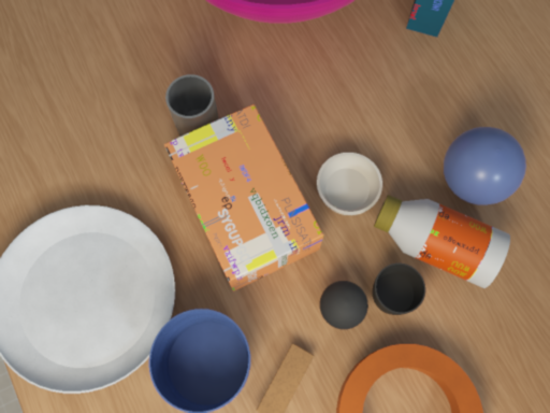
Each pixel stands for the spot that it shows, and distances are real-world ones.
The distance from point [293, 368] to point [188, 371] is 8.6 cm.
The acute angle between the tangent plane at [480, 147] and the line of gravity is 67 degrees.
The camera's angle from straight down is 17 degrees.
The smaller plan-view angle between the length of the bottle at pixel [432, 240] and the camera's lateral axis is 25 degrees.
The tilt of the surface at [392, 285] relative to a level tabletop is 0 degrees.
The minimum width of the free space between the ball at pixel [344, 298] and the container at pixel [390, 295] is 0.6 cm.
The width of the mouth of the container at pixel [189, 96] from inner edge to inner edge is 3.7 cm.
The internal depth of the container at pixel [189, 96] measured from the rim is 6.0 cm.
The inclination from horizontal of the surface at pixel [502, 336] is 0 degrees.
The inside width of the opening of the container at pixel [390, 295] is 3.9 cm.
